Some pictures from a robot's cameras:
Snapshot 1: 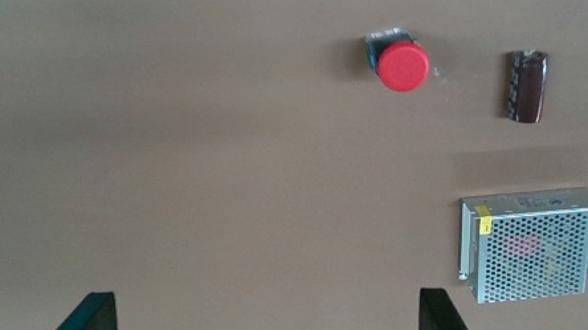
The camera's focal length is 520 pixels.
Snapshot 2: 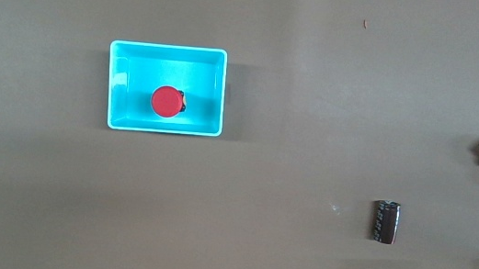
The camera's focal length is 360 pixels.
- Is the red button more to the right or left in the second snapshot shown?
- Left
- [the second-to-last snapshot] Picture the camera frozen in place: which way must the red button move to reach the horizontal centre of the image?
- Left
